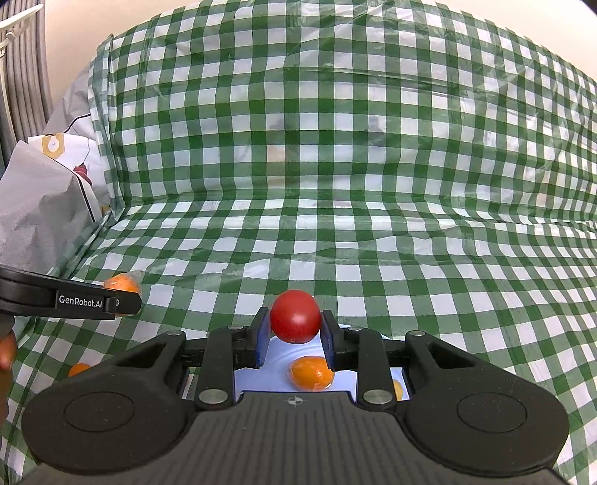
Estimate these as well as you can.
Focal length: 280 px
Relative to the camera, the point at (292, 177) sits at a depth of 50 cm.
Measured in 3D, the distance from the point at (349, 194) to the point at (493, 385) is 48 cm.
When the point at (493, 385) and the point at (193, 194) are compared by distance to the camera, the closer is the point at (493, 385).
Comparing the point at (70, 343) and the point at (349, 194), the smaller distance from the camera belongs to the point at (70, 343).
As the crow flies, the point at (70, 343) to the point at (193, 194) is 36 cm.
